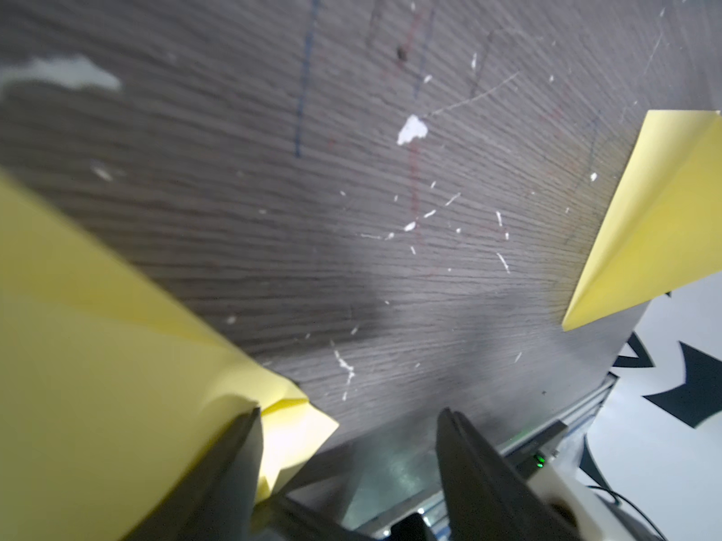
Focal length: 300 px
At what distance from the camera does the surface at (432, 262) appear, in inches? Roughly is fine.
4in
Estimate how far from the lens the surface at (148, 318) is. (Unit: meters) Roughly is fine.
0.06m
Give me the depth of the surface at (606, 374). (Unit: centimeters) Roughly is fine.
45cm
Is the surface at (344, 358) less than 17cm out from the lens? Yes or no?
yes
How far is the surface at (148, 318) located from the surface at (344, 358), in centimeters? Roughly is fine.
6cm
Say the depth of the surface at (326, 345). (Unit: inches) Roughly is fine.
4in
